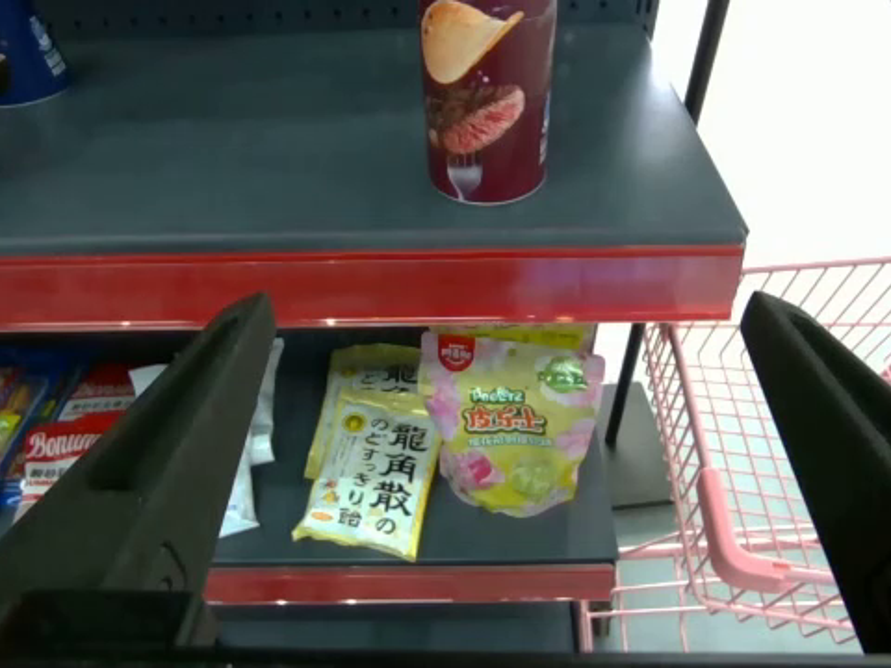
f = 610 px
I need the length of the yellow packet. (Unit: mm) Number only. 177
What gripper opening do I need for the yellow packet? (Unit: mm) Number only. 117
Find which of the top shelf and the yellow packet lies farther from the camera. yellow packet
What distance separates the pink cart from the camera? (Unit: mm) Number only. 413
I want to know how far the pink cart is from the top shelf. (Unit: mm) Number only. 379
